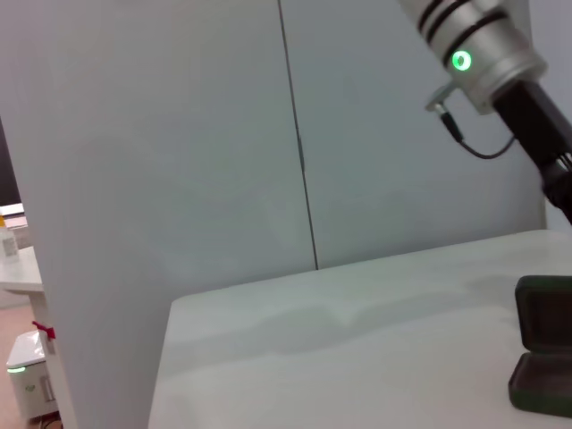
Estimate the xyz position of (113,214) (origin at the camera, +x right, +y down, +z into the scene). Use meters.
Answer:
(-0.255, -0.002, 0.779)

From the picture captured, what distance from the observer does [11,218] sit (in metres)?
2.201

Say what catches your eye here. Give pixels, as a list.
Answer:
- case (543,357)

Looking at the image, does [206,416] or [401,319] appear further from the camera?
[401,319]

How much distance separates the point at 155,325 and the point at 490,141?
0.604m

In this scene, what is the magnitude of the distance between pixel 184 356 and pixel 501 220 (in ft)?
1.940

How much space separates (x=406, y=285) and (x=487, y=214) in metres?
0.271

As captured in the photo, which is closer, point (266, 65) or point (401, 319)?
point (401, 319)

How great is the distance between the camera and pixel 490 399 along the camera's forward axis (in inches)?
17.13

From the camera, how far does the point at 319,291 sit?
0.744 metres

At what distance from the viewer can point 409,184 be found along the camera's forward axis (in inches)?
34.23

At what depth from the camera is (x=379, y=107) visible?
0.834 metres

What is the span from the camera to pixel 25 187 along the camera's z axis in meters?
0.748

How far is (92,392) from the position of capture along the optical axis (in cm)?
82.3

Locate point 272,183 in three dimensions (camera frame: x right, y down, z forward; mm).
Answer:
(-30, -49, 820)

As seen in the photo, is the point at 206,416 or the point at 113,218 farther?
the point at 113,218

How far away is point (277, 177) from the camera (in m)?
0.820

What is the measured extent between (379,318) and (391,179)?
30.1cm
